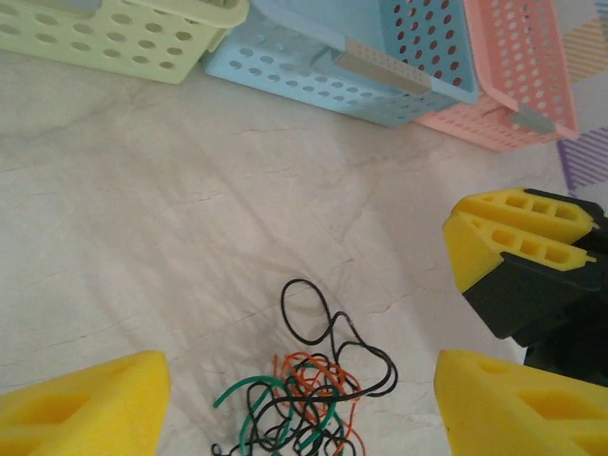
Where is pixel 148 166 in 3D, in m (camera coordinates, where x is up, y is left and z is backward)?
(0.037, 0.089, -0.222)

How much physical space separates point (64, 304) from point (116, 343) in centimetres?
3.3

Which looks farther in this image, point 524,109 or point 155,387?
point 524,109

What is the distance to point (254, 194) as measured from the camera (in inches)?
10.19

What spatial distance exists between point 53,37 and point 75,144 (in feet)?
0.17

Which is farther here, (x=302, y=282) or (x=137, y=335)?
(x=302, y=282)

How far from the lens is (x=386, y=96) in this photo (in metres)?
0.29

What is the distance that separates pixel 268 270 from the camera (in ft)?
0.83

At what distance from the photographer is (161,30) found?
181mm

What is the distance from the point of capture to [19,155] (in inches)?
7.34

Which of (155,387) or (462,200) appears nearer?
(155,387)

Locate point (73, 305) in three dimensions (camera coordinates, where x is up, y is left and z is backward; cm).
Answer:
(-3.9, 11.4, -18.7)

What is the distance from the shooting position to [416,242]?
1.136 ft

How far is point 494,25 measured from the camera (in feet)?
1.62

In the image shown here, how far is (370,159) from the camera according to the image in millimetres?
332

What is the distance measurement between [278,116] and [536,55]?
14.61 inches

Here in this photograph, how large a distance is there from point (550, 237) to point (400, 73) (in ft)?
0.43

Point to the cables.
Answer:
[306, 394]
